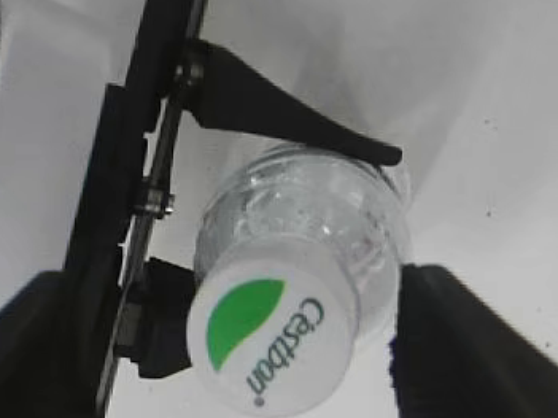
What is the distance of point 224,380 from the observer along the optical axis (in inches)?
6.17

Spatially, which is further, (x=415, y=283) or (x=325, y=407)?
(x=325, y=407)

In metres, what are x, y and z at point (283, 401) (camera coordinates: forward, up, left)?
(0.156, -0.038, -0.001)

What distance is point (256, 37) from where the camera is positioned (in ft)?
1.032

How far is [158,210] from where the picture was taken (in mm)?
223

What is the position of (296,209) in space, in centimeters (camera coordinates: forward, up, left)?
(20.1, 0.0, -0.4)

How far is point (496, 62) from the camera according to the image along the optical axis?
298 mm

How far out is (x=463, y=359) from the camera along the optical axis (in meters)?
0.093

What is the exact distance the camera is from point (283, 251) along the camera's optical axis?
0.514 feet

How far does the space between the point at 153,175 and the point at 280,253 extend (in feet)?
0.290

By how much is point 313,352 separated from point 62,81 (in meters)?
0.075

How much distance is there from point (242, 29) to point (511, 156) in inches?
4.62

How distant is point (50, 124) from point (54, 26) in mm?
20

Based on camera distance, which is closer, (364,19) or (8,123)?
(8,123)

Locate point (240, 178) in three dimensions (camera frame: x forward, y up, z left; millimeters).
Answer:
(221, 9, 11)

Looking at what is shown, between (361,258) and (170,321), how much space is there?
7.8cm

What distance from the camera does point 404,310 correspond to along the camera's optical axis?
11.5 centimetres

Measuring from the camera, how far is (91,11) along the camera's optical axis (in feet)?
1.071

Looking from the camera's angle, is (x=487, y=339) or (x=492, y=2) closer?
(x=487, y=339)

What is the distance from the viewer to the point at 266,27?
0.313 meters

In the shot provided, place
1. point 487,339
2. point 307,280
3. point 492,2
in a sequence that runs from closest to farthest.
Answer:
point 487,339, point 307,280, point 492,2

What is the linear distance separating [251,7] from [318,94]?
1.76 inches

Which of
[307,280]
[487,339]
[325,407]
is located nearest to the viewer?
[487,339]
